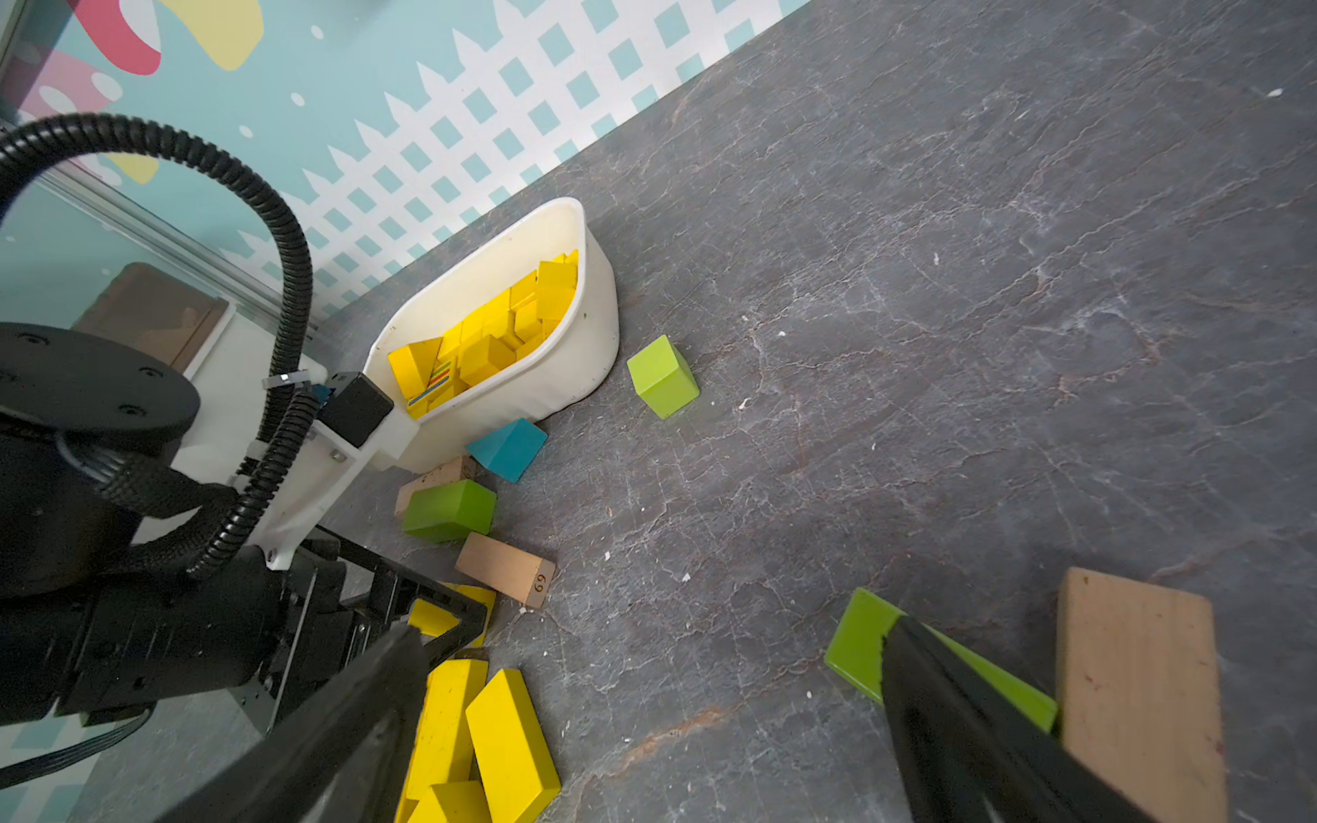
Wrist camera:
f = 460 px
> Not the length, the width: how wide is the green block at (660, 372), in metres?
0.03 metres.
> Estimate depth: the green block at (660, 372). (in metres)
0.27 metres.
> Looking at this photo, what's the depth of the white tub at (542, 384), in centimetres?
31 centimetres.
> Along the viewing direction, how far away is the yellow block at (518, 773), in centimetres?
22 centimetres.
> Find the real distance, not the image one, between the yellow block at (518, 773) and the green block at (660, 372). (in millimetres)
201 millimetres.
